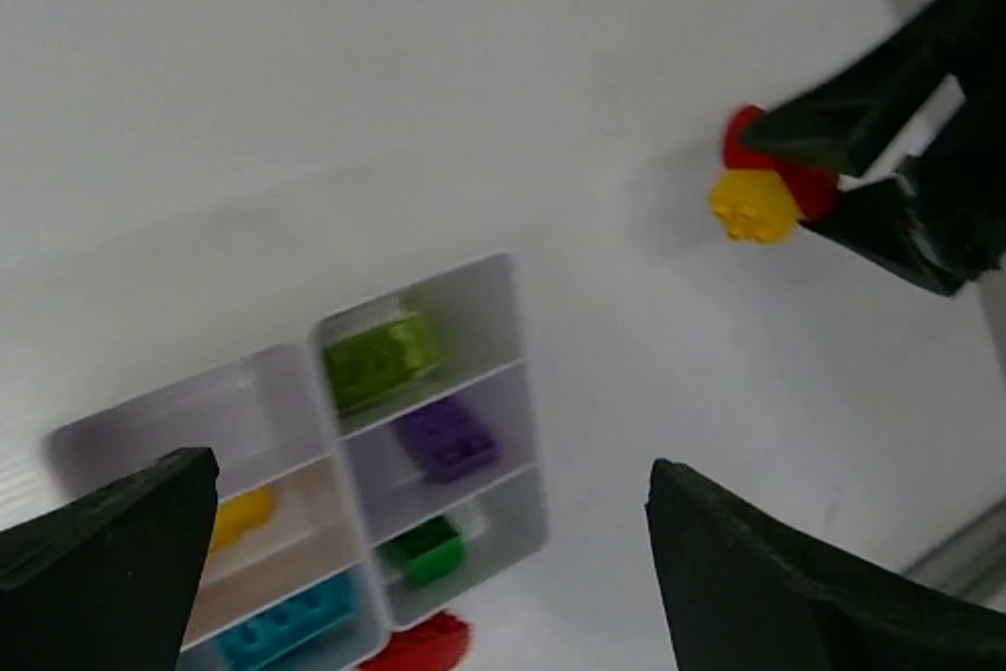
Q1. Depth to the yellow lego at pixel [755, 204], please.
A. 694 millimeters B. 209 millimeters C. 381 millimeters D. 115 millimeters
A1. C

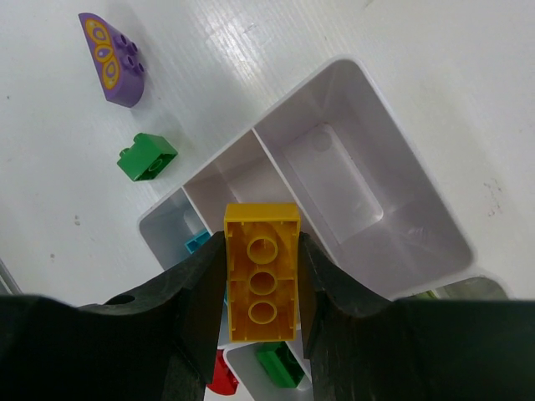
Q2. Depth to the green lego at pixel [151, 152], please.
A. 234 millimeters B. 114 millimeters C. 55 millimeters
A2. A

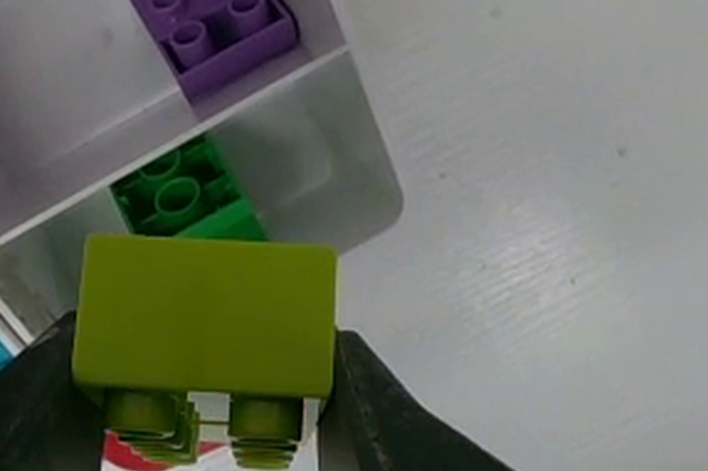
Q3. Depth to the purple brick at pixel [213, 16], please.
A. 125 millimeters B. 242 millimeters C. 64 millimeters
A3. B

